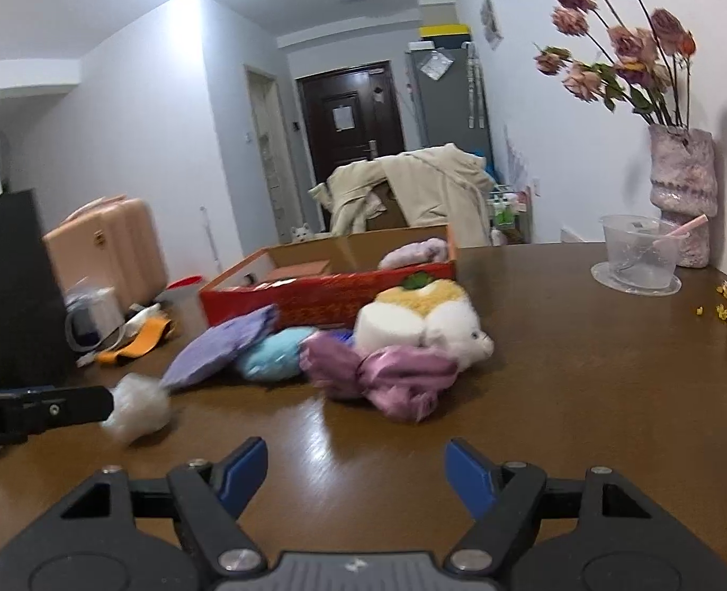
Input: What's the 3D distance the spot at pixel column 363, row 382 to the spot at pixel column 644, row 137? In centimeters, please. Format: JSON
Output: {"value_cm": 89.5}
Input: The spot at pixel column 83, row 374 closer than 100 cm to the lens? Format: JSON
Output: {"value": true}
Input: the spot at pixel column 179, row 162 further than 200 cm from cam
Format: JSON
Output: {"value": true}
